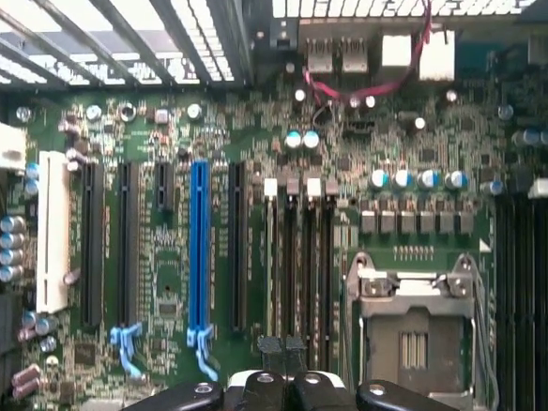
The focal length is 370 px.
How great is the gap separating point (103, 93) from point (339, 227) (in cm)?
15.5

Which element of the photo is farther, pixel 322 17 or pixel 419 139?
pixel 419 139

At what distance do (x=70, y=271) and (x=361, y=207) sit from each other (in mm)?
168

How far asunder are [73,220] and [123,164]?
0.046 m

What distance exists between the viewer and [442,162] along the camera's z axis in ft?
0.672

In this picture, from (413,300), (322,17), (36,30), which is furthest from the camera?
(413,300)

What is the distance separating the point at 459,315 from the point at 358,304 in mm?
54

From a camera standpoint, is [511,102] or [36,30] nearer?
[36,30]

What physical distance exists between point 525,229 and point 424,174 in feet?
0.208

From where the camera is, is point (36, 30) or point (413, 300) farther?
point (413, 300)

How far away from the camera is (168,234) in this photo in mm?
207

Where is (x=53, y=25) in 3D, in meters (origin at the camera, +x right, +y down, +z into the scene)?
(-0.087, -0.071, 0.141)

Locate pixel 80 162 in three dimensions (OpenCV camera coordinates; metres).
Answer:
(-0.108, -0.024, 0.203)

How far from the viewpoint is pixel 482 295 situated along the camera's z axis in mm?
202

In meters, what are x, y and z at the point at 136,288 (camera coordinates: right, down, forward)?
(-0.077, 0.047, 0.205)

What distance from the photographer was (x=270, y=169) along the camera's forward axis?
207 mm

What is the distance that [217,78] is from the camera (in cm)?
19.4

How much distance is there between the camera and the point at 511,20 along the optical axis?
0.566 feet

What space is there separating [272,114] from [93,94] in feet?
0.344

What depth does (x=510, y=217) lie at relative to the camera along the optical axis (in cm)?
20.1

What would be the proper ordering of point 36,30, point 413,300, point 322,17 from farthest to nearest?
point 413,300 > point 322,17 > point 36,30

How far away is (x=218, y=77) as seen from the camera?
19.2 cm

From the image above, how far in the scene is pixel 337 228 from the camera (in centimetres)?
20.5
